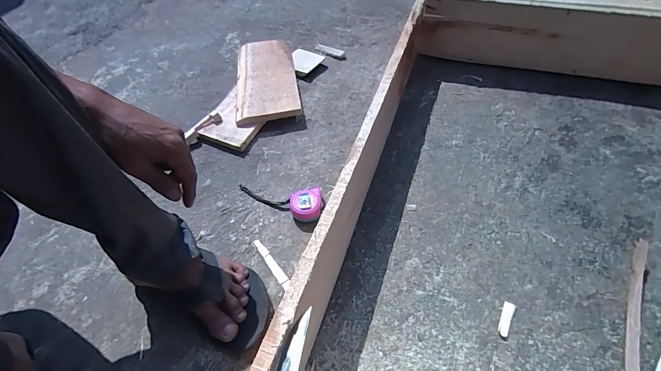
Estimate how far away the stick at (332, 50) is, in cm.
94.9
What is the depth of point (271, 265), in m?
0.56
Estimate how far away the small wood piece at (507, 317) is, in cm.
47.8
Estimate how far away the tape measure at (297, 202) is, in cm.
62.1
